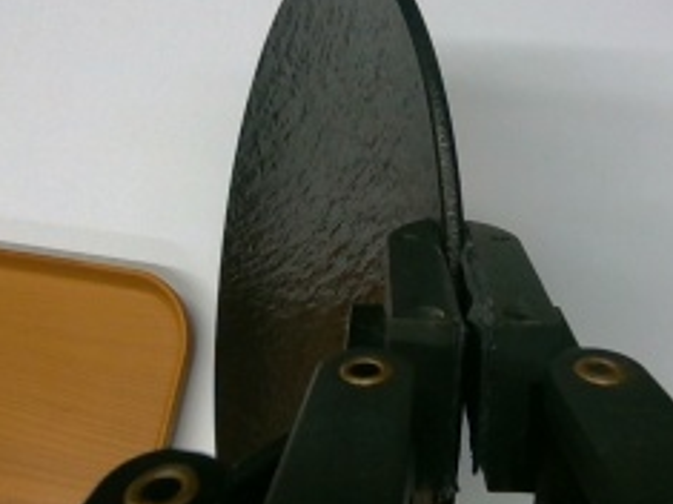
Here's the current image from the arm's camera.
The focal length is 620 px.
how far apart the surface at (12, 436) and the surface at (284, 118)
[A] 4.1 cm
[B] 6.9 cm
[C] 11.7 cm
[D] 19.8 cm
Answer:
D
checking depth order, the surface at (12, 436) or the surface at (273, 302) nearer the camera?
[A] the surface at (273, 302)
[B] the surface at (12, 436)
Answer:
A
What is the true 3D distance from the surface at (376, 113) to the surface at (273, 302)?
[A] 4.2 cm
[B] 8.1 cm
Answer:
B
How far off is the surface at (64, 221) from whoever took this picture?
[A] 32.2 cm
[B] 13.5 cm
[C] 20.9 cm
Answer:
A
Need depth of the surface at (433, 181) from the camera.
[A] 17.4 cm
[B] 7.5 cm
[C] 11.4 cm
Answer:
C
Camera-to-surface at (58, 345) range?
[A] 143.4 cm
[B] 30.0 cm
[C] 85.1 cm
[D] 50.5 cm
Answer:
B
